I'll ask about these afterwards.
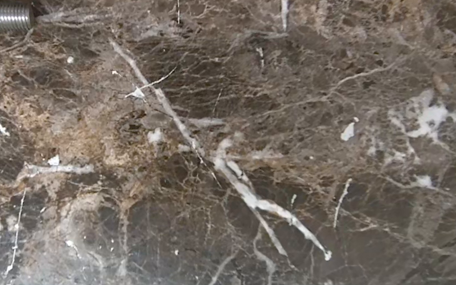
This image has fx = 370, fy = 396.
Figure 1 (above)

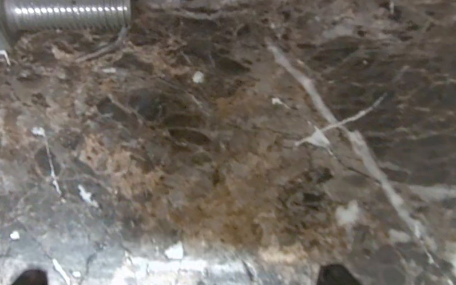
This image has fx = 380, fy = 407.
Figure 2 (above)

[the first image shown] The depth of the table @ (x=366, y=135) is 241mm.
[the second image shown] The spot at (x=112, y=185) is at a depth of 140mm.
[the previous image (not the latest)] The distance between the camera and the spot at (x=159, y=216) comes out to 216mm.
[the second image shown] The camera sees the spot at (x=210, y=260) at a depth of 146mm.
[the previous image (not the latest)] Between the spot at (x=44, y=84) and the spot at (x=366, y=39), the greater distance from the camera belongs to the spot at (x=366, y=39).
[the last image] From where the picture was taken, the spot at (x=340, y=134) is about 142mm away.
